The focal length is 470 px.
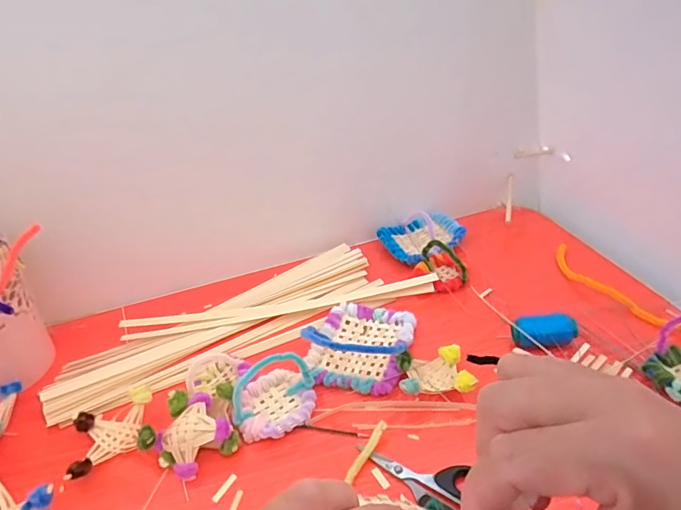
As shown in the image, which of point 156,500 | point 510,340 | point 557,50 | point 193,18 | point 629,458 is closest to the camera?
point 629,458

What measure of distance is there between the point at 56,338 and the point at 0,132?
24.5cm

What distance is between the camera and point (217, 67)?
0.636 m

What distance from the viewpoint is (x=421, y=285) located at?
0.518 m

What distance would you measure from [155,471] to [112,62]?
1.638 ft

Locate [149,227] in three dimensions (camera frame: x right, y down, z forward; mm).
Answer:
(-257, -37, 637)

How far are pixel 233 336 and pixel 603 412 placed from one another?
0.394 metres

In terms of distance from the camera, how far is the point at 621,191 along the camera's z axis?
1.707 feet

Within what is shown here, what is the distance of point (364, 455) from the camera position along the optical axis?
36.3cm

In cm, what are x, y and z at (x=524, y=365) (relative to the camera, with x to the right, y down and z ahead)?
(7.7, 4.6, 19.8)

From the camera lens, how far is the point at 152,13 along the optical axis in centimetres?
60.9

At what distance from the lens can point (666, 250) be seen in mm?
481

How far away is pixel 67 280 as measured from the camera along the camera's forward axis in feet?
1.942

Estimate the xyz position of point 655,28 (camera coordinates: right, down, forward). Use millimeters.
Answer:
(284, -204, 425)

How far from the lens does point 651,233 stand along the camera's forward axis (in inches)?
19.44

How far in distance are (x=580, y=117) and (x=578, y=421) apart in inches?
19.23

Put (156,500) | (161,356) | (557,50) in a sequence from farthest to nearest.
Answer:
(557,50) > (161,356) > (156,500)

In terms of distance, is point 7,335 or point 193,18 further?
point 193,18

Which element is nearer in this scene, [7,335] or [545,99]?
[7,335]

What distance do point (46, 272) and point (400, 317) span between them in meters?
0.434

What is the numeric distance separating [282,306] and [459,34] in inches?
15.72

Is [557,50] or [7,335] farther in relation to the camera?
[557,50]

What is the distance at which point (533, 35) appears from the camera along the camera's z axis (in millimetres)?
590
